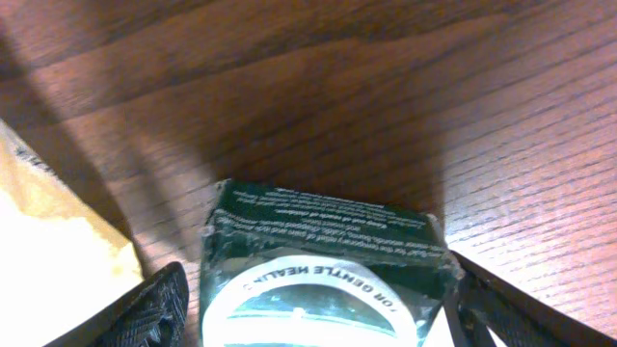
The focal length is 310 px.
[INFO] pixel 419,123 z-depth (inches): 3
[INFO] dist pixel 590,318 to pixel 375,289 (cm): 9
